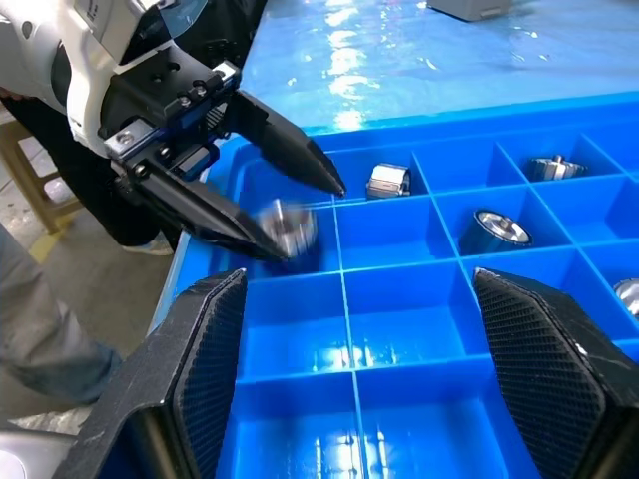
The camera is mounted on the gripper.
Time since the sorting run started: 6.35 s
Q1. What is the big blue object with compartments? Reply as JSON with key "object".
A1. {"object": "divided tray"}

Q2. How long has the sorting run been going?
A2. 6.35 seconds

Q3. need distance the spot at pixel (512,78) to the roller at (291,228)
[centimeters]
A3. 34.9 centimeters

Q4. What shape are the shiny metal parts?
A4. Short cylinders

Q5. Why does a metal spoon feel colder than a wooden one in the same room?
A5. Metal conducts heat away from your hand faster than wood does.

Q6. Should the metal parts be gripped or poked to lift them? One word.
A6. Gripped

